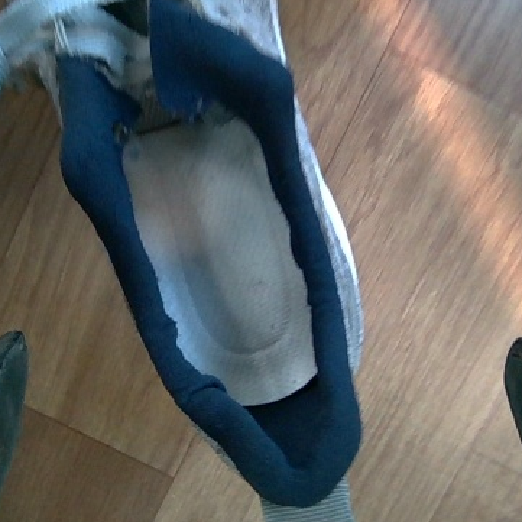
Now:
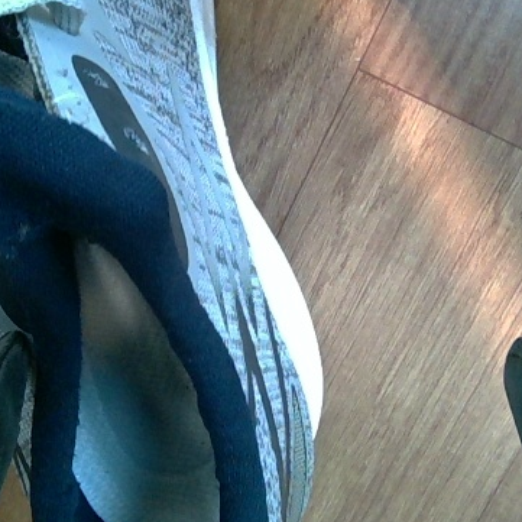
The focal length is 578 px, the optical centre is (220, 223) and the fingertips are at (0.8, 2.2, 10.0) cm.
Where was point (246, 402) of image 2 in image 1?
[328, 249]
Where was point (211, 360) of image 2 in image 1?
[307, 210]
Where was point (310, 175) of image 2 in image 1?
[348, 132]
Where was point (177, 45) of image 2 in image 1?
[262, 13]
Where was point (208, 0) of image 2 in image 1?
out of view
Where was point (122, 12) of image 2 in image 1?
out of view
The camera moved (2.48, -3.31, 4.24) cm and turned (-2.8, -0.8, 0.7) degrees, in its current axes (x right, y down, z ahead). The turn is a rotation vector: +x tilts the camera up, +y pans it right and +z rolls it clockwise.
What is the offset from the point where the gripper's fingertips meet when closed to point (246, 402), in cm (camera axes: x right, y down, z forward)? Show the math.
In image 1: (328, 249)
Lens distortion: small
Without the rotation = (328, 249) rotated by (2.8, 0.8, -0.7) degrees = (336, 219)
Shift in y = 219 − 402 = -183 px
Pixels from centre = 219 − 223 = -4 px
Depth = (focal length × move down − pixels from centre × move ahead) ÷ shift = (578 × (-3.31) − (-4) × 4.24) ÷ (-183) = (-1913.18 − (-16.96)) ÷ (-183) = -1896.22 ÷ (-183) = 10.4 cm
Right of the camera = (x − centre x) × depth ÷ focal length = (246 − 220) × 10.4 ÷ 578 = 0.5 cm
Down from the camera = (y − centre y) × depth ÷ focal length = (402 − 223) × 10.4 ÷ 578 = 3.2 cm
From the fingertips = (right, down, depth) − fingertips = (0.5, 3.2, 10.4) − (0.8, 2.2, 10.0) = (-0.3, 1.0, 0.4) cm
If I closed now, would that point be between the fingertips? yes
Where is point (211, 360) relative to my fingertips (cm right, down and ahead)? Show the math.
In image 1: (307, 210)
Lens distortion: small
Without the rotation = (307, 210) rotated by (2.8, 0.8, -0.7) degrees = (315, 181)
Shift in y = 181 − 360 = -179 px
Pixels from centre = 181 − 223 = -42 px
Depth = (focal length × move down − pixels from centre × move ahead) ÷ shift = (578 × (-3.31) − (-42) × 4.24) ÷ (-179) = (-1913.18 − (-178.08)) ÷ (-179) = -1735.1 ÷ (-179) = 9.7 cm
Right of the camera = (x − centre x) × depth ÷ focal length = (211 − 220) × 9.7 ÷ 578 = -0.2 cm
Down from the camera = (y − centre y) × depth ÷ focal length = (360 − 223) × 9.7 ÷ 578 = 2.3 cm
From the fingertips = (right, down, depth) − fingertips = (-0.2, 2.3, 9.7) − (0.8, 2.2, 10.0) = (-1.0, 0.1, -0.3) cm
If I closed now, would that point be between the fingertips? yes
